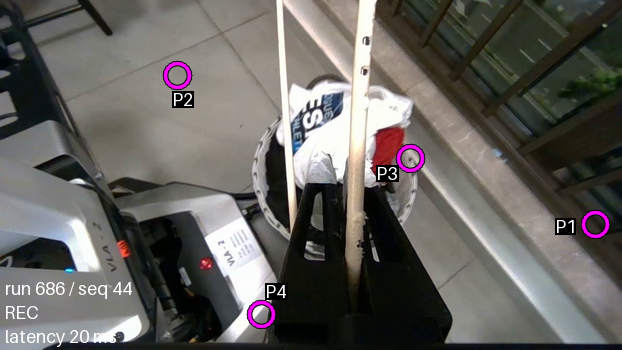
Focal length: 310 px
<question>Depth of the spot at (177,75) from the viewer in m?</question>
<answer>Roughly 1.151 metres</answer>
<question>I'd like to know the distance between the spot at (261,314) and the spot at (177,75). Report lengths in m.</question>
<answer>Roughly 0.900 metres</answer>
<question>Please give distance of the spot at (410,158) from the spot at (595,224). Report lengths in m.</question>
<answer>Roughly 0.454 metres</answer>
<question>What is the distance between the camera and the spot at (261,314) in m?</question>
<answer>Roughly 0.688 metres</answer>
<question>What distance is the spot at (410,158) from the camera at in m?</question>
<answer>Roughly 0.732 metres</answer>
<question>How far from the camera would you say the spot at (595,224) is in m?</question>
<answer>Roughly 0.721 metres</answer>
